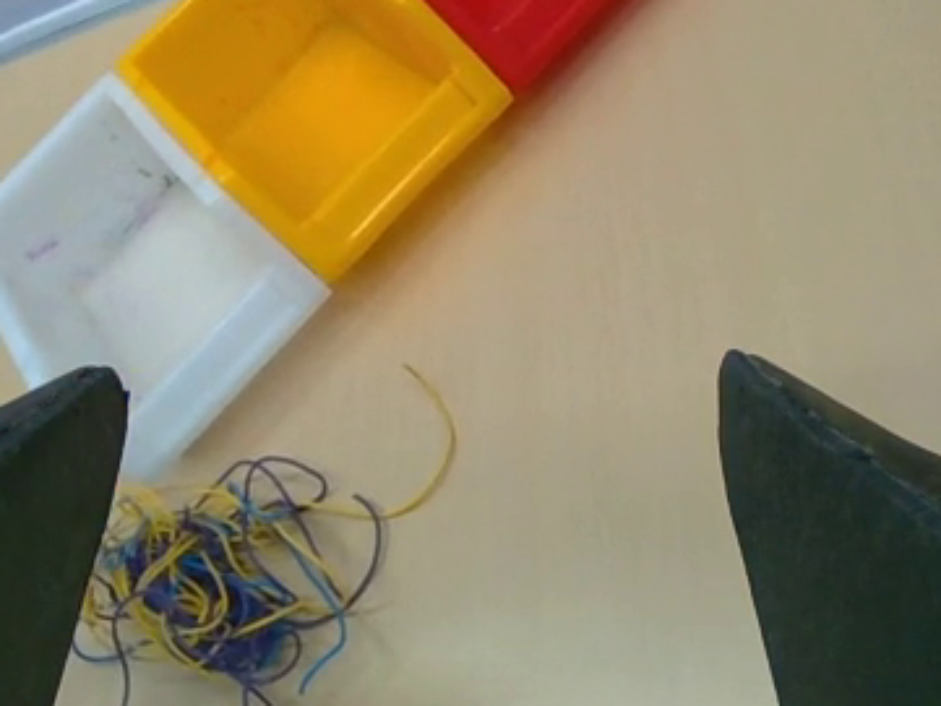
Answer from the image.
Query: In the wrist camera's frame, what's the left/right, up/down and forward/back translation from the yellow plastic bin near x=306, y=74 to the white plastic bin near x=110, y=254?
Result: left: 0.110 m, down: 0.101 m, back: 0.002 m
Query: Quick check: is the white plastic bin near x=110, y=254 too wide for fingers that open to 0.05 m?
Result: yep
